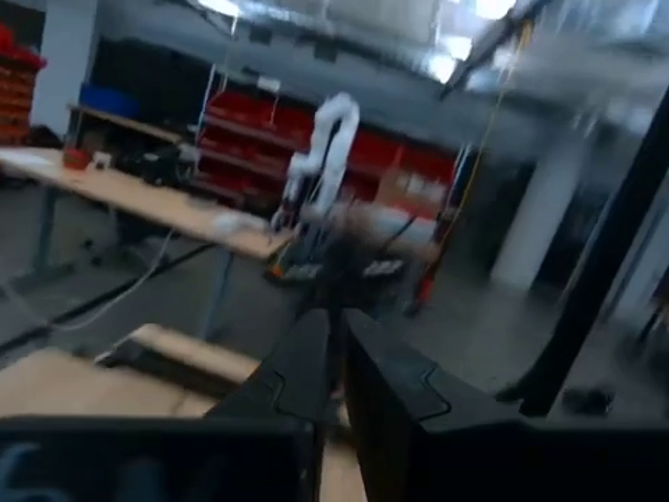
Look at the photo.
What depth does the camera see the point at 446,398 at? 0.07 meters
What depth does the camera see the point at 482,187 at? 5.34 meters
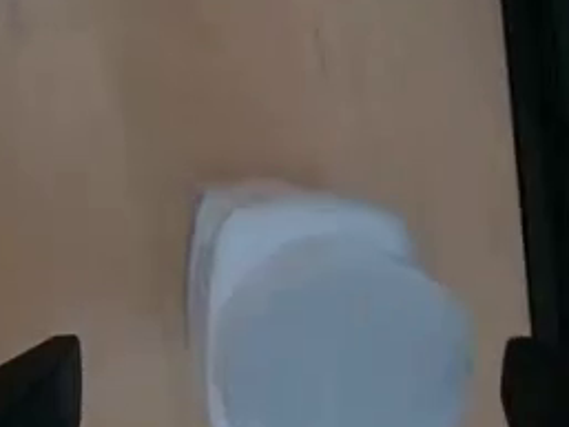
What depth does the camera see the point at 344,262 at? 0.11 meters
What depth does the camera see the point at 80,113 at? 0.18 meters
